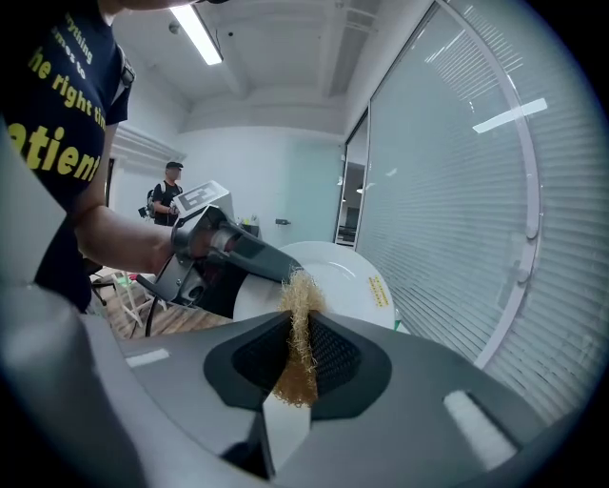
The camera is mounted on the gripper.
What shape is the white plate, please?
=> Round
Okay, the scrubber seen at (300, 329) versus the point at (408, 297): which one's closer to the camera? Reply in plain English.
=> That's the scrubber seen at (300, 329).
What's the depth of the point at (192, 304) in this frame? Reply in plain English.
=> Close to 13.0 centimeters.
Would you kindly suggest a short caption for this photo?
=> Handheld grippers at work in a bright office
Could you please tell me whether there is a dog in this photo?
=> No, there isn't.
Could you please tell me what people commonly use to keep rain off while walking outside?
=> An umbrella
